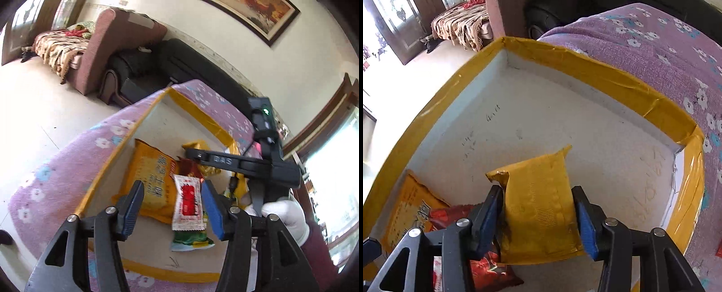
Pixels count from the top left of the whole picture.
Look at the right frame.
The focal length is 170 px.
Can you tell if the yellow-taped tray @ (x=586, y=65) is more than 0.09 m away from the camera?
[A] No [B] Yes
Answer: B
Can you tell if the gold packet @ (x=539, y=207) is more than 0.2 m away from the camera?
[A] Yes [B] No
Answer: B
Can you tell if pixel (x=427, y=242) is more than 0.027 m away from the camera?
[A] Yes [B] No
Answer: A
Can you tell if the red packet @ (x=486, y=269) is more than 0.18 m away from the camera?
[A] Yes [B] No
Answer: B
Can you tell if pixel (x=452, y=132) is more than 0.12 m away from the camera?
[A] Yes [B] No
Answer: A
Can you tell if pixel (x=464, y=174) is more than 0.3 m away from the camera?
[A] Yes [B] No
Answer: B
